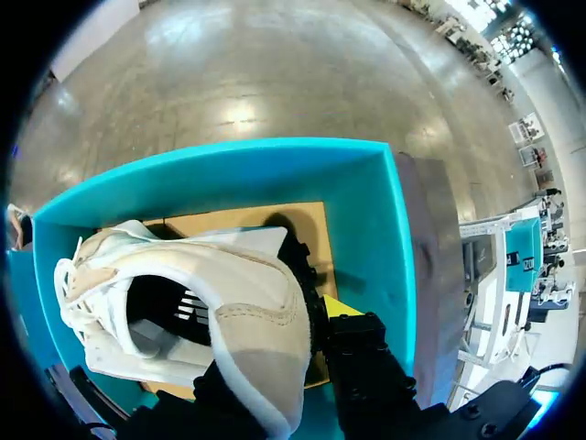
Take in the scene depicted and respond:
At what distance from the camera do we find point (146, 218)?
0.625 ft

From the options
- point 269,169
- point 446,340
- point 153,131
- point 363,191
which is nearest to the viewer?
point 269,169

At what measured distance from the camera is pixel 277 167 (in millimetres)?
136

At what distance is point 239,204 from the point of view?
0.698 feet

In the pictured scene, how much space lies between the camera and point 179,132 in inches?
37.07

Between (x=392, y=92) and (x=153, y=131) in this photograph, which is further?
(x=392, y=92)

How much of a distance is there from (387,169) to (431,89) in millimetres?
2890

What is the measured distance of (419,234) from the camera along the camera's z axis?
294 mm

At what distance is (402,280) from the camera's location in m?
0.12

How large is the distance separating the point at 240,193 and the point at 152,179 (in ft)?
0.29

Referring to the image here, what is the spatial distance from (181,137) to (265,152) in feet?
4.06

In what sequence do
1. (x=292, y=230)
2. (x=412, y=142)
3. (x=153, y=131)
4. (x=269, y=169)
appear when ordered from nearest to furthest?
(x=269, y=169), (x=292, y=230), (x=153, y=131), (x=412, y=142)

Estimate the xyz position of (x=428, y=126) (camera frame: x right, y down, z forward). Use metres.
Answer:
(1.271, -1.025, 1.496)

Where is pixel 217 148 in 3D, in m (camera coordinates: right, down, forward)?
(-0.054, -0.047, 0.102)

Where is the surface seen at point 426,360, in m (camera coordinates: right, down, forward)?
(0.258, 0.290, 0.275)

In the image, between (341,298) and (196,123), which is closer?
(341,298)

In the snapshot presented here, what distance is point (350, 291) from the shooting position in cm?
21.6

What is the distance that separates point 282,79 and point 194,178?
59.21 inches

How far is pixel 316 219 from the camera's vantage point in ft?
0.82

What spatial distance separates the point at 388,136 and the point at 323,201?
4.612 feet

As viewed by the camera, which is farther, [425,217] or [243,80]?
[243,80]

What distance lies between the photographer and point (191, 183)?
0.434 feet

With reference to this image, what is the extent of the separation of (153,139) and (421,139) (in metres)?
2.17
